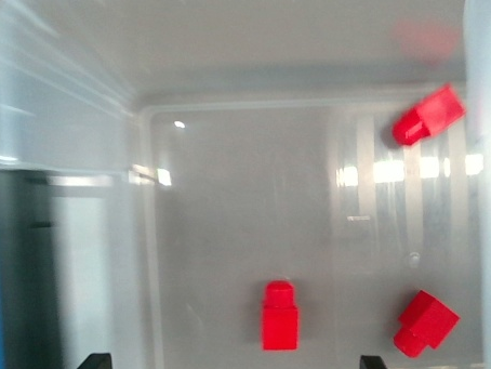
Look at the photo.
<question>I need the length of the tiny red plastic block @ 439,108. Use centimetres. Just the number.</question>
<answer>6.0</answer>
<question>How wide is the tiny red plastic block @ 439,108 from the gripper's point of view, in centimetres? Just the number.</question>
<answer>3.1</answer>
